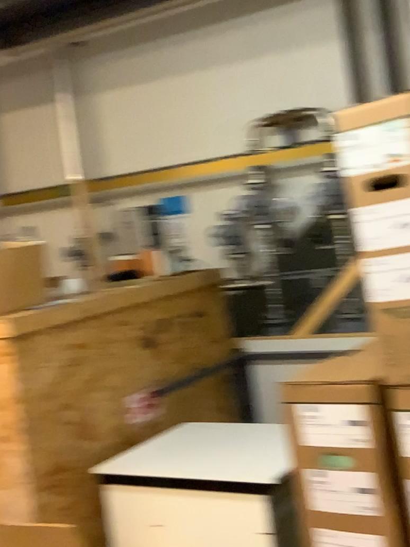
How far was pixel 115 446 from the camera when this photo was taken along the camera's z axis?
3488 millimetres

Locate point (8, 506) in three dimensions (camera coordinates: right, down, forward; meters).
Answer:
(-0.75, 0.89, 3.39)

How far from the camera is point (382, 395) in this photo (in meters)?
1.91

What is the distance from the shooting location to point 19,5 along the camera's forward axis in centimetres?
433

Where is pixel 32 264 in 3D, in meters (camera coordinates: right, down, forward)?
(-0.70, -0.04, 3.49)

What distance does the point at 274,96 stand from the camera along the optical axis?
470 cm

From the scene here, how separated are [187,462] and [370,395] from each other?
139cm

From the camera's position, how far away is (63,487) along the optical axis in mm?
3385

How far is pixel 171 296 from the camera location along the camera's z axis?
12.4 ft

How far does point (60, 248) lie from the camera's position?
11.3 feet

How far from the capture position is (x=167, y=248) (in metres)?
4.54

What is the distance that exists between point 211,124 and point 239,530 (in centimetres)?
262

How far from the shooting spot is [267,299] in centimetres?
405

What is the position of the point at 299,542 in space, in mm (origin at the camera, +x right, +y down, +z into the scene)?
(279, 789, 2554)
